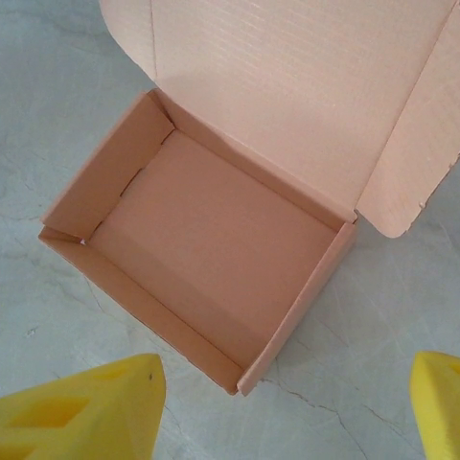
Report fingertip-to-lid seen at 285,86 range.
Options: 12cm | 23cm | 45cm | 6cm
12cm

